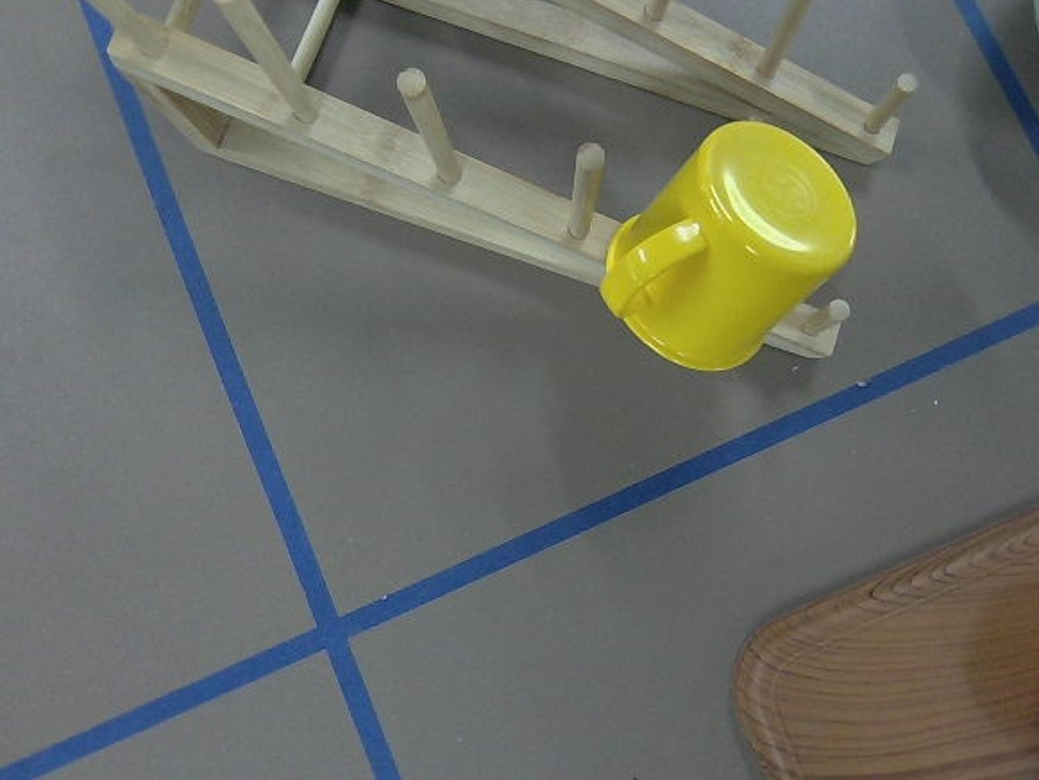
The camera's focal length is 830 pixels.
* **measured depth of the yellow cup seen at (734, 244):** 27.8 centimetres
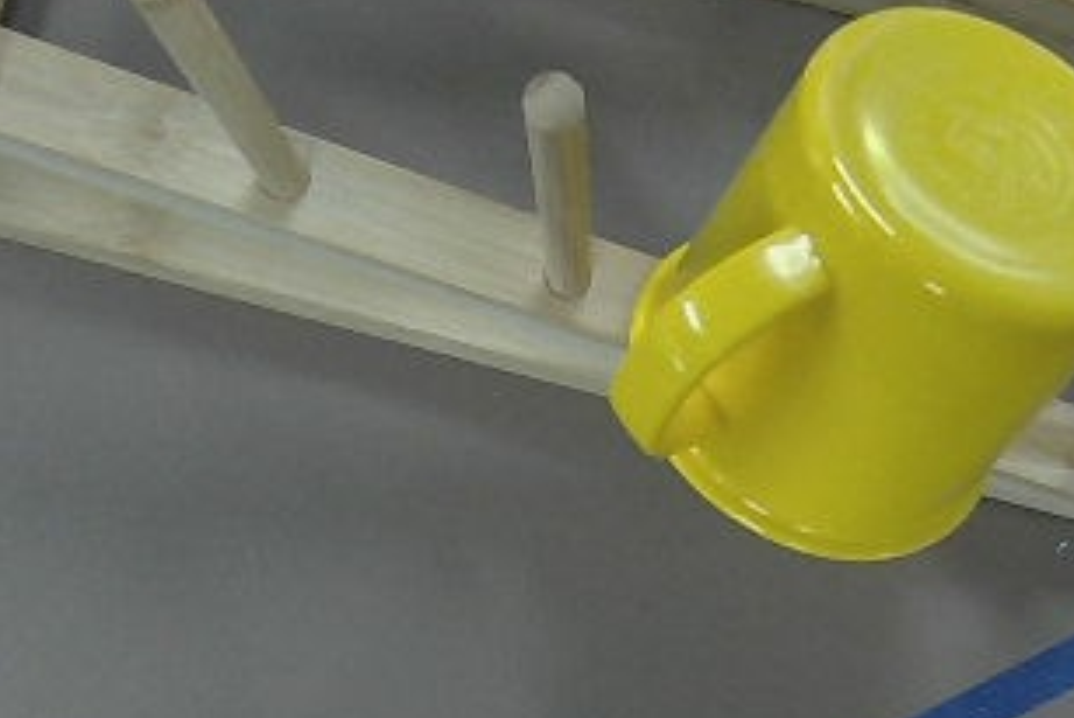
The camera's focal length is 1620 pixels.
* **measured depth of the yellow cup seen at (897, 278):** 24.6 centimetres
